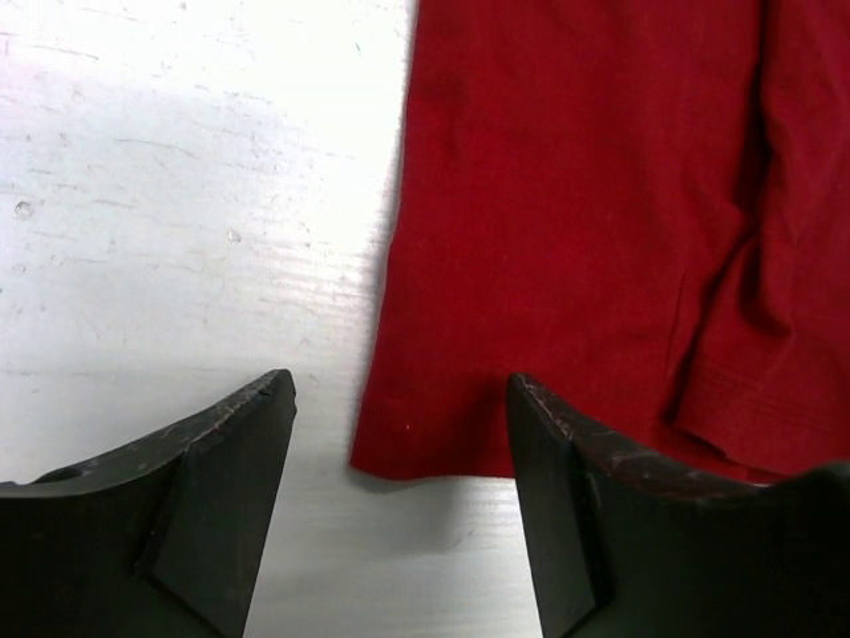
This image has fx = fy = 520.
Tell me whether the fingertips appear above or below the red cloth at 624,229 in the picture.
below

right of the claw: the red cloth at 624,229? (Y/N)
Y

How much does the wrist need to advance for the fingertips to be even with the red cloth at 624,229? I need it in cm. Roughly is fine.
6 centimetres

